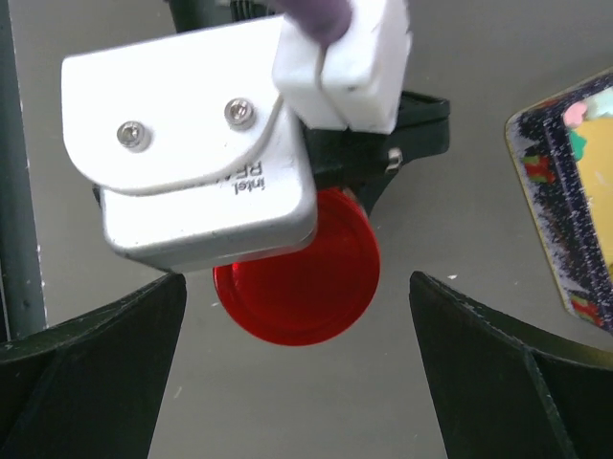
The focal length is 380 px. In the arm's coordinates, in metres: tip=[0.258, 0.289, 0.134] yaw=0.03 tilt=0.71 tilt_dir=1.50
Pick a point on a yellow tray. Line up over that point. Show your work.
Yellow tray: pixel (560, 191)
Going straight down, the gripper lands at: (296, 283)
Gap right in the picture ≈ 0.172 m
Gap up in the picture ≈ 0.033 m
Picture right, in the arm's axes = (cos(yaw), sin(yaw)) = (cos(0.03), sin(0.03)) = (1.000, 0.030)
Picture up, in the arm's axes = (-sin(yaw), cos(yaw)) = (-0.030, 1.000)
Move = gap right × picture right + gap up × picture up = 0.172 × (1.000, 0.030) + 0.033 × (-0.030, 1.000) = (0.171, 0.038) m
New position = tip + move = (0.258, 0.289) + (0.171, 0.038) = (0.429, 0.327) m
Distance to move = √(0.171² + 0.038²) = 0.175 m
Already lined up (within 0.02 m)? 0.175 ≥ 0.02, so no
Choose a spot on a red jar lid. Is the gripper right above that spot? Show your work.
Red jar lid: pixel (306, 297)
Going straight down, the gripper lands at: (296, 283)
Gap right in the picture ≈ 0.003 m
Gap up in the picture ≈ -0.004 m
Picture right, in the arm's axes = (cos(yaw), sin(yaw)) = (cos(0.03), sin(0.03)) = (1.000, 0.030)
Picture up, in the arm's axes = (-sin(yaw), cos(yaw)) = (-0.030, 1.000)
Move = gap right × picture right + gap up × picture up = 0.003 × (1.000, 0.030) + (-0.004) × (-0.030, 1.000) = (0.003, -0.004) m
New position = tip + move = (0.258, 0.289) + (0.003, -0.004) = (0.261, 0.285) m
Distance to move = √(0.003² + (-0.004)²) = 0.005 m
Lined up (within 0.02 m)? 0.005 < 0.02, so yes
